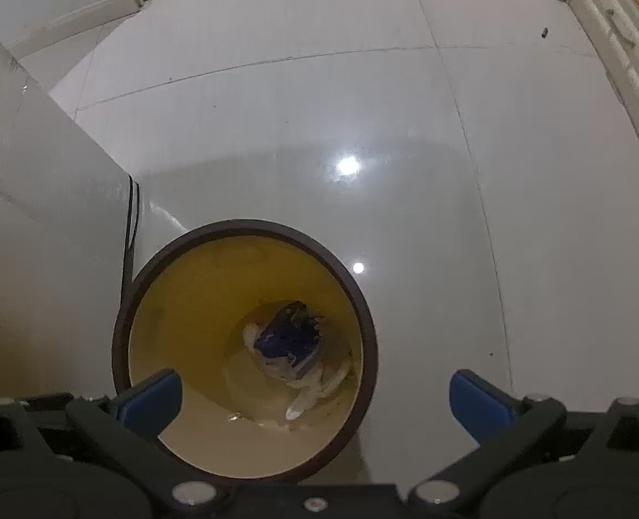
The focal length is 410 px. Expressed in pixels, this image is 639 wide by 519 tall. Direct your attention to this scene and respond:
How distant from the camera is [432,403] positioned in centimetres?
57.5

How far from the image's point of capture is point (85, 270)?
20.66 inches

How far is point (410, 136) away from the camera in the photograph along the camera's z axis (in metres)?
0.70

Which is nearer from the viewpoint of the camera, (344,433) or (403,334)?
(344,433)

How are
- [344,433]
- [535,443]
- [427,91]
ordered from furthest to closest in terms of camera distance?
[427,91]
[344,433]
[535,443]

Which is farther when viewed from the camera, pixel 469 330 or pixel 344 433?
pixel 469 330

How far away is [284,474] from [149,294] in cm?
22.2

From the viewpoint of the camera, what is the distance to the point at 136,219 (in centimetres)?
69.6

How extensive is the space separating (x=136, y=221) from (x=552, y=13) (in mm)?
1049

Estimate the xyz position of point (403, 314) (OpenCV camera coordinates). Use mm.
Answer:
(126, 83, 615)

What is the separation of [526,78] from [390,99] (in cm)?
30.0

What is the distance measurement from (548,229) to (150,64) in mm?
882

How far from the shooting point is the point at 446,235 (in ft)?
2.11

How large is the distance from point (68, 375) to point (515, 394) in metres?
0.64

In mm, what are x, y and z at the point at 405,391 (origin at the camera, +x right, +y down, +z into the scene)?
(128, 194, 584)

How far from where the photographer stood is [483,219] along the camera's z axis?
645 millimetres

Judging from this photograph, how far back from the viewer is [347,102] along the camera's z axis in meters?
0.73

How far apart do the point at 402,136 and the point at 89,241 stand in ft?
1.77

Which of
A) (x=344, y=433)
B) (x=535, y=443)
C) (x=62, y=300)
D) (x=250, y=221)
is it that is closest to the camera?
(x=535, y=443)

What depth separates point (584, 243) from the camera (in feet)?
2.02

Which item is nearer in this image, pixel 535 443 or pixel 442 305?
pixel 535 443

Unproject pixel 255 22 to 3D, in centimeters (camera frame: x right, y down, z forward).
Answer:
(-14.3, -53.0, 81.2)

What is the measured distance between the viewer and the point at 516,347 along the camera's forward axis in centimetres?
58.5
